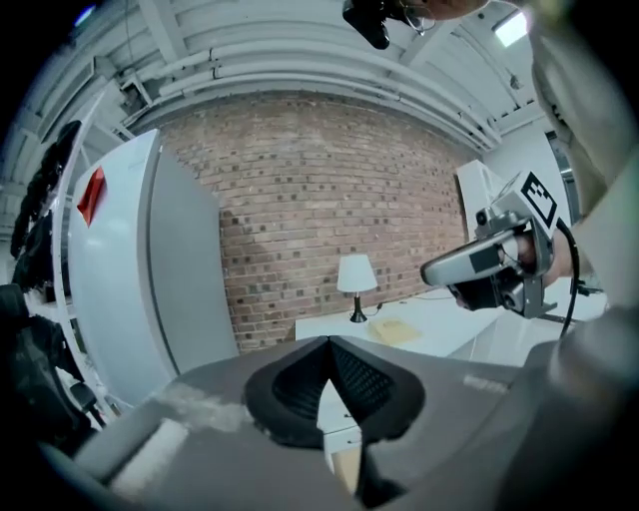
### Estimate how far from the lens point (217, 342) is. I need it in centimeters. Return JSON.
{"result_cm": 55}

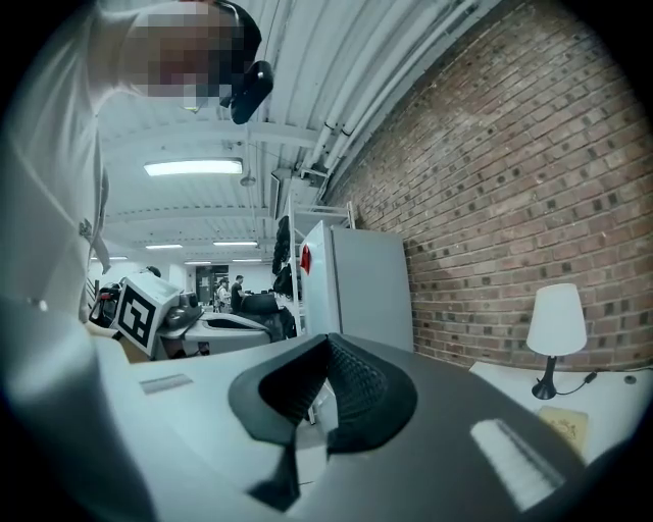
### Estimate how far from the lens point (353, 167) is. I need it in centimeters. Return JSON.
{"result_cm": 147}

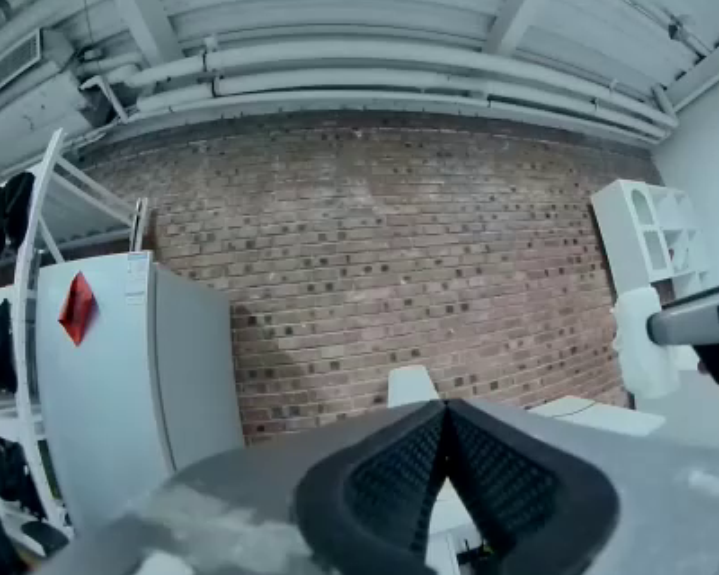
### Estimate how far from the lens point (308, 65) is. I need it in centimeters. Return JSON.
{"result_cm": 113}

